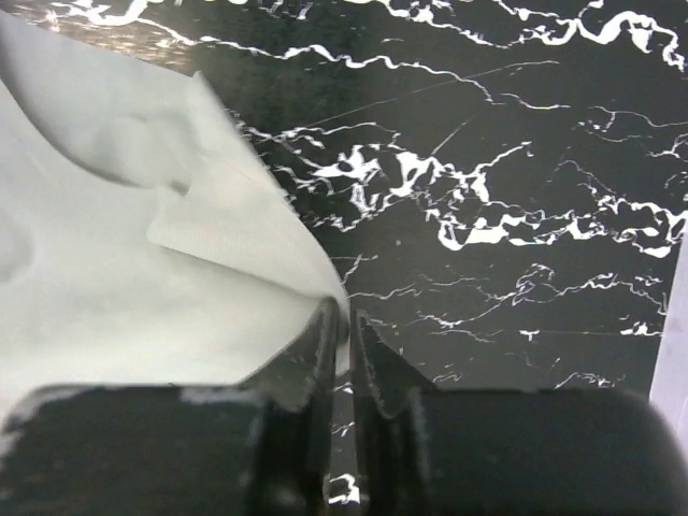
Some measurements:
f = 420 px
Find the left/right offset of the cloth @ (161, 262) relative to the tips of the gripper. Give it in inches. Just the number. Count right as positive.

-3.9

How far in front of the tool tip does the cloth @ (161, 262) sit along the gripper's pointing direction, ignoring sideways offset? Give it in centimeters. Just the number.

6.5

